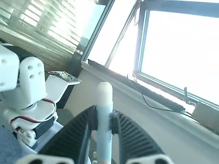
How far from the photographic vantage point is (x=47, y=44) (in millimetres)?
684

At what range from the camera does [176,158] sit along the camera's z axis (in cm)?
44.1

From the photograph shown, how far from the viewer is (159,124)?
1.589 ft

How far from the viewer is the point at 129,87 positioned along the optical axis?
54.8 centimetres

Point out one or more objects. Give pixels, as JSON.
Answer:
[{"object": "pen", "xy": [104, 92]}]

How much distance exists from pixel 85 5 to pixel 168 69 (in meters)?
0.57

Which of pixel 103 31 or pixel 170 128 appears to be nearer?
pixel 170 128

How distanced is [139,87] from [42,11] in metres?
0.49

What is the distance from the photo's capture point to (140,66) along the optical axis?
1041 millimetres

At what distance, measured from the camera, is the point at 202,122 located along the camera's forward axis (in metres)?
0.41

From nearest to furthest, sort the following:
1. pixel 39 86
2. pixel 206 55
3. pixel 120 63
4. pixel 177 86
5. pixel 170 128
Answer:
pixel 39 86 < pixel 170 128 < pixel 206 55 < pixel 177 86 < pixel 120 63

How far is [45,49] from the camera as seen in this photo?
0.69m

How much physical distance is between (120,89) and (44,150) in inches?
19.80

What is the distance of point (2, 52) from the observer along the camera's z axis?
0.435ft

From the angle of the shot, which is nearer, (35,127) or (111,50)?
(35,127)

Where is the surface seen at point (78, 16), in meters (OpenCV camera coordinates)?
(-0.165, -0.313, 0.737)

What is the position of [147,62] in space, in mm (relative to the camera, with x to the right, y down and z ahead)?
(219, -129, 1004)

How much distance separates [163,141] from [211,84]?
0.46m
